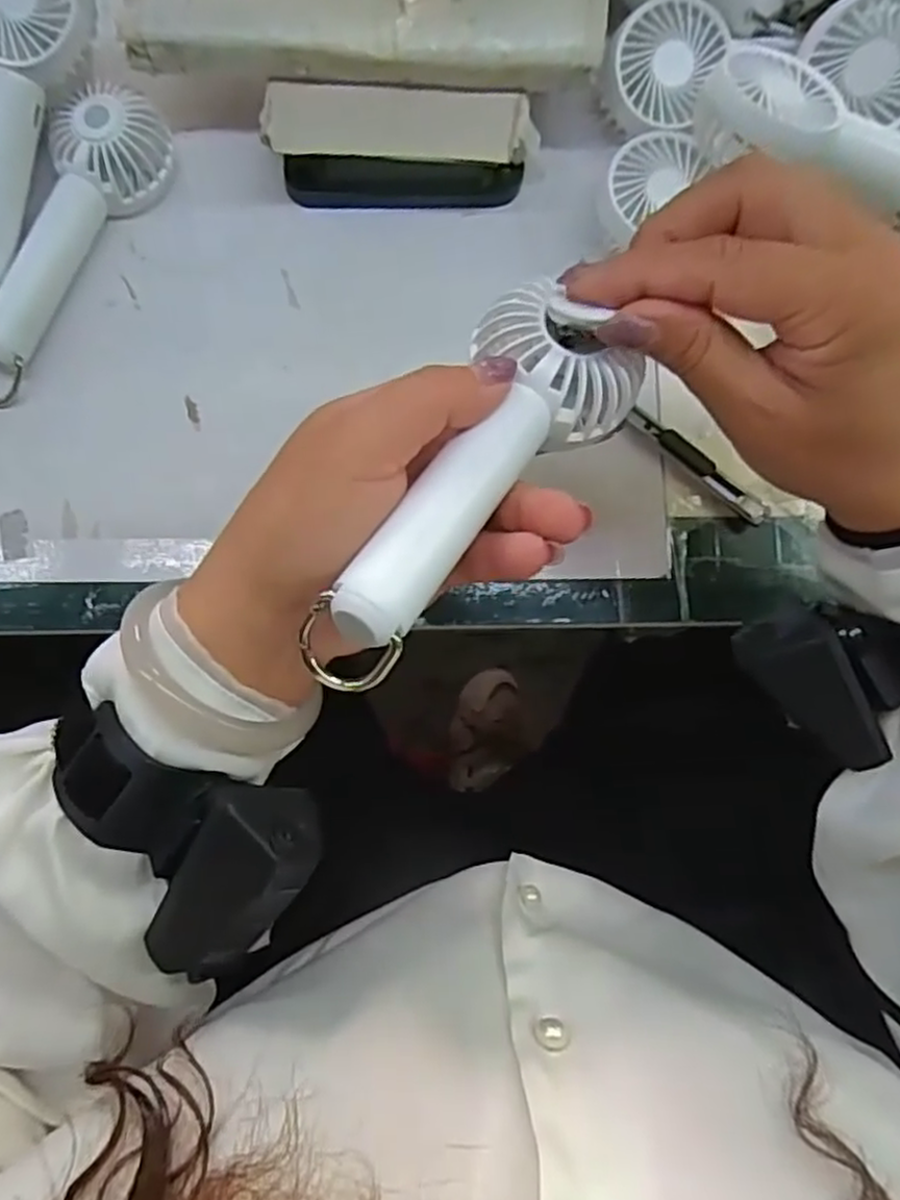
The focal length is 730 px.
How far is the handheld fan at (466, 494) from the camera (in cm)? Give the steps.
Edge pixels: (590, 305), (368, 691)
Real span ≈ 13.5 cm
Apparent span = sqrt((590 - 368)^2 + (691 - 305)^2) = 445 px
Depth = focal length * real span / apparent span = 730 * 13.5 / 445 = 22.1 cm
